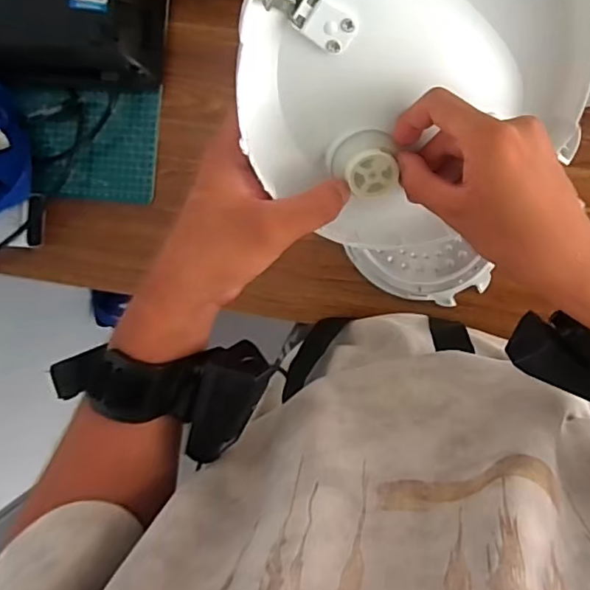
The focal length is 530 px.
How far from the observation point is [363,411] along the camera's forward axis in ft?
1.164

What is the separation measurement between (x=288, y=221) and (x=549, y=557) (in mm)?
208

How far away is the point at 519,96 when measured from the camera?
308mm

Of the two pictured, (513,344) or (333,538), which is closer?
(333,538)

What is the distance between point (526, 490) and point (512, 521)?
2.3 cm

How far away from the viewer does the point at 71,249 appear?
0.779 meters

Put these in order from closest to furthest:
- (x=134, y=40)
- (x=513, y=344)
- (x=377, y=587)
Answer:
(x=377, y=587)
(x=513, y=344)
(x=134, y=40)

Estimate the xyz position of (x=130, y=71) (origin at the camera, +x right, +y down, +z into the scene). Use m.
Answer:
(-0.188, -0.270, 0.646)

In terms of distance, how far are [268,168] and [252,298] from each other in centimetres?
37.8

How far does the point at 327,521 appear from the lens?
0.276m

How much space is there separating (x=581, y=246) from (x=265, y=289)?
46.8cm

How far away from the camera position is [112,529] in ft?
1.102

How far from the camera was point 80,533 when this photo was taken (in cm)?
32.6

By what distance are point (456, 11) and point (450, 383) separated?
0.793 ft

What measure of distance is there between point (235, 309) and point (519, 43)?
18.86 inches

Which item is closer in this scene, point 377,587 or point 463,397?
point 377,587

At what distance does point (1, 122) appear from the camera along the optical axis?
0.712 metres

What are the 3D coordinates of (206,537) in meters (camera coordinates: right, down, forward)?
(-0.041, 0.122, 0.317)

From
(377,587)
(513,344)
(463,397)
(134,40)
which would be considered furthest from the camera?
(134,40)

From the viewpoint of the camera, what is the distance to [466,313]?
580mm

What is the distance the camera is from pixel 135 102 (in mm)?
701

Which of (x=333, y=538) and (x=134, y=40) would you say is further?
(x=134, y=40)

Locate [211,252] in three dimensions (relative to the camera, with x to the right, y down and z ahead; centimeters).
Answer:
(-4.1, -2.5, 29.3)
